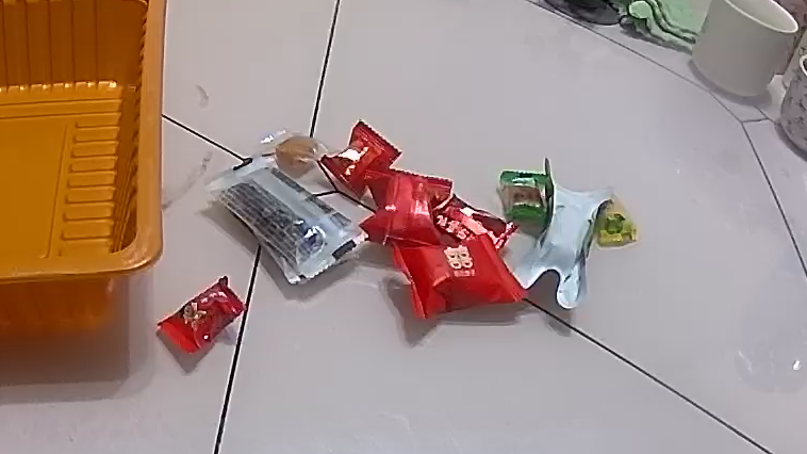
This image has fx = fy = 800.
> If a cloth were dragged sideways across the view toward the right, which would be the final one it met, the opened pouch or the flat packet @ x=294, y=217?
the opened pouch
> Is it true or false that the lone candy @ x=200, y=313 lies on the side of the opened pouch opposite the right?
true
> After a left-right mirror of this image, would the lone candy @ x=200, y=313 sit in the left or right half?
right
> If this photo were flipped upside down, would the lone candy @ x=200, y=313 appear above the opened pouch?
yes
